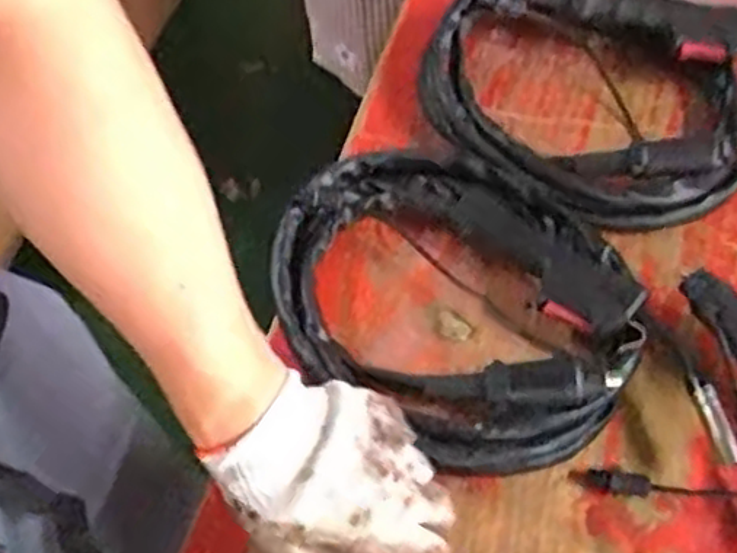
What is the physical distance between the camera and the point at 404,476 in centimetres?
49.1

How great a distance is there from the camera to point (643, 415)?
0.63 metres

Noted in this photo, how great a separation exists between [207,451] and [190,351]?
6.8 cm

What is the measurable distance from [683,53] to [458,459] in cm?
39.9

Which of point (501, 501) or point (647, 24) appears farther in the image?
point (647, 24)

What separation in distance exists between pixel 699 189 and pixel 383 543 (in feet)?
1.30

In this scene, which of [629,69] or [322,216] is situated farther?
[629,69]

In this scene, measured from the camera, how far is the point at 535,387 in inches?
23.41

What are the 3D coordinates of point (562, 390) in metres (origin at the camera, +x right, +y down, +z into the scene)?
(0.130, 0.077, 0.589)

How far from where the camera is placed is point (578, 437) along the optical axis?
1.968 feet

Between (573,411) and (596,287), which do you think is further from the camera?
(596,287)

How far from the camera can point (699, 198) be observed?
70.0 cm

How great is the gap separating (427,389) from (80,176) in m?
0.30

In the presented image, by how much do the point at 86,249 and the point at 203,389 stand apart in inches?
3.63

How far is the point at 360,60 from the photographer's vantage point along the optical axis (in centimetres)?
110.2

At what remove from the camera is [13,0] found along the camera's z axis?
0.34 m

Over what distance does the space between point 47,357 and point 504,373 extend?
302 mm

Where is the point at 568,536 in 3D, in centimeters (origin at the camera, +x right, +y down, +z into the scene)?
(13.4, 17.3, 58.2)

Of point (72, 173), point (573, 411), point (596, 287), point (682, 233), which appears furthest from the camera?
point (682, 233)

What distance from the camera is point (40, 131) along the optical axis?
380mm

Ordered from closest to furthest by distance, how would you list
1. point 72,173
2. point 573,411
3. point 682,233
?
1. point 72,173
2. point 573,411
3. point 682,233

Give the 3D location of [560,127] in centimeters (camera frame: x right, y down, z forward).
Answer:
(16.2, -12.6, 76.2)

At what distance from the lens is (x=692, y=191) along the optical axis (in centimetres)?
69.6
